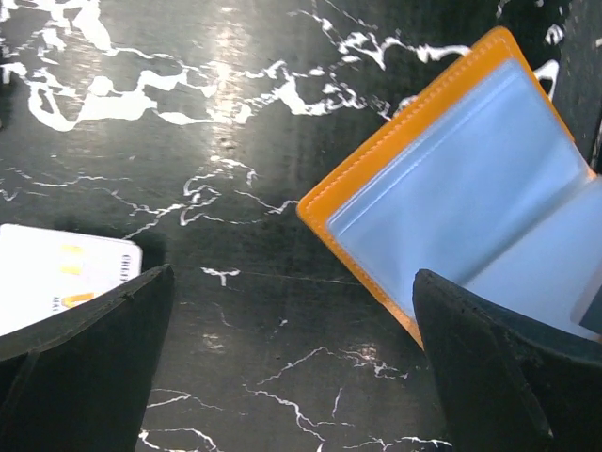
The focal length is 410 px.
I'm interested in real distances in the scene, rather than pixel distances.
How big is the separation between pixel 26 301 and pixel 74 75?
0.09m

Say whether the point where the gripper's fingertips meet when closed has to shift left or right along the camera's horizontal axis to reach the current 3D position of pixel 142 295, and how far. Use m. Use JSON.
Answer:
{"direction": "left", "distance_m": 0.044}

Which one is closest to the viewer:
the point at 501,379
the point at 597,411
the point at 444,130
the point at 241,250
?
the point at 597,411

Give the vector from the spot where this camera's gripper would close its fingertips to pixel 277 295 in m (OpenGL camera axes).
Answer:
(-0.007, -0.012, -0.034)

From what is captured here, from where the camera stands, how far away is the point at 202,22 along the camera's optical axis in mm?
162

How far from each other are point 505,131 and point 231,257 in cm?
12.3

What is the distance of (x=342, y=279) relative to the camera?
18.2 centimetres

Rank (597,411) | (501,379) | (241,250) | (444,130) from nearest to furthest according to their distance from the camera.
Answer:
(597,411) < (501,379) < (444,130) < (241,250)

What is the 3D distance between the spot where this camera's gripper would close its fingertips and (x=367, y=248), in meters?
0.04

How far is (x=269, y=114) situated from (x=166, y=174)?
0.05 m

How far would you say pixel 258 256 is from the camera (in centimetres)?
18.0

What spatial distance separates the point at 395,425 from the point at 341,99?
0.15 metres

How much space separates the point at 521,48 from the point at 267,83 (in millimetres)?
104

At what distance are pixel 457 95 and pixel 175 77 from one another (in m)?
0.11

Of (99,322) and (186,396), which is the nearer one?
(99,322)

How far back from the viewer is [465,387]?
4.16 inches

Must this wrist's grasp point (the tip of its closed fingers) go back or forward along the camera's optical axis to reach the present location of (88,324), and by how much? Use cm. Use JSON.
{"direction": "back", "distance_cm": 5.8}

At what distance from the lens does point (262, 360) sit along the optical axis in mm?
189

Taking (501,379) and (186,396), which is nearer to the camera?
(501,379)

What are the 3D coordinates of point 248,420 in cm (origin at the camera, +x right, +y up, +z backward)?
(-2.5, -9.4, -19.5)

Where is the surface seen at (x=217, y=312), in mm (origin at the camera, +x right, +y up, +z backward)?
(-38, -39, -184)

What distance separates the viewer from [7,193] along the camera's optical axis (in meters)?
0.17

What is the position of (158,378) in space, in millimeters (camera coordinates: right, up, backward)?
(-67, -72, -190)

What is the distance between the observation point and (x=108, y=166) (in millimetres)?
172

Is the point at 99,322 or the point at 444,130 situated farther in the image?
the point at 444,130

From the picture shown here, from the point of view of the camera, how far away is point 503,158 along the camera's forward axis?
6.34 inches

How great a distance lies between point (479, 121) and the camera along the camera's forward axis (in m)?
0.16
